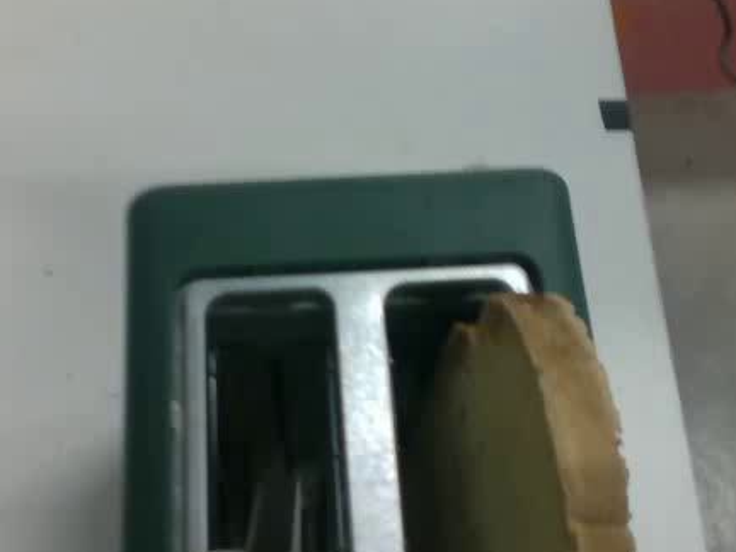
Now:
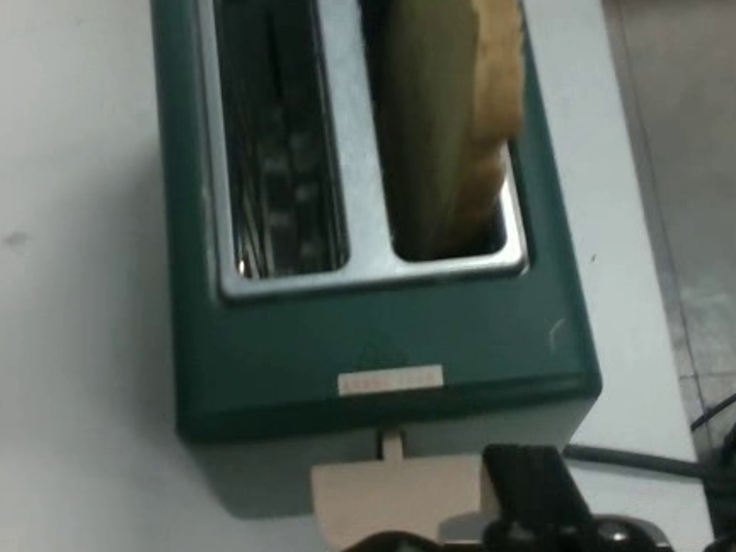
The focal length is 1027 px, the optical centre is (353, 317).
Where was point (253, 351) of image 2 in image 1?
out of view
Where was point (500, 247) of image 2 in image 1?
out of view
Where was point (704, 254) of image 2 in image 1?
[725, 460]
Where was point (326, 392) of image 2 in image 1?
out of view
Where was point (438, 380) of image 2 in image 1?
out of view
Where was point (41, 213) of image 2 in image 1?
out of view
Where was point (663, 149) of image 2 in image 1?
[683, 340]
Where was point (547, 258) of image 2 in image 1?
out of view
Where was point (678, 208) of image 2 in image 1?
[698, 407]
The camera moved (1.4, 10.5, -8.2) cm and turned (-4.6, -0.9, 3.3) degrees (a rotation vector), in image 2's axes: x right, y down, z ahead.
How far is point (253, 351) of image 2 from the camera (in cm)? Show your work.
Same point in image 1: out of view, so can't triangulate
Estimated depth ≈ 30.2 cm
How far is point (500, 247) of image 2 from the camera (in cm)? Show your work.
Same point in image 1: out of view, so can't triangulate
Estimated depth ≈ 31.7 cm
